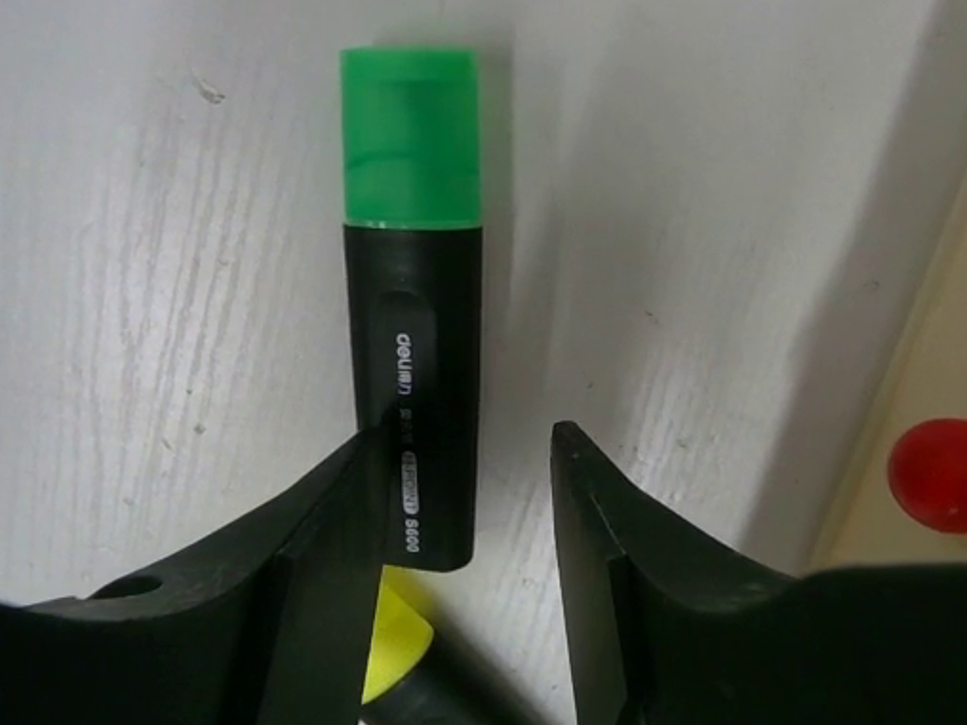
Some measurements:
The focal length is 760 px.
Suppose the frame were flipped horizontally; would the yellow highlighter at (431, 701) then be leftward of the red knob? -> No.
Swinging the camera right or left: which one points it more at the red knob? -> Right.
